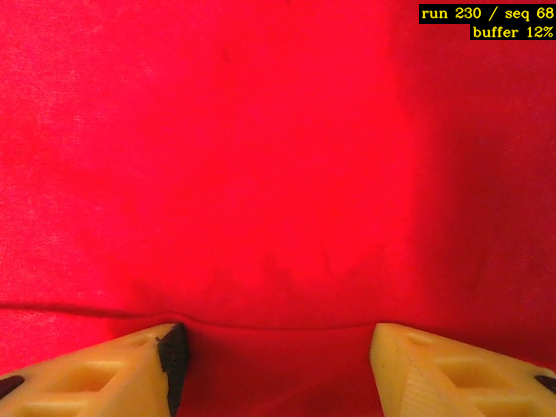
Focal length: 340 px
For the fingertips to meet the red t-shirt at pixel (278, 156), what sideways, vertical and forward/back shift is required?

left: 0 millimetres, then up: 47 millimetres, then forward: 15 millimetres

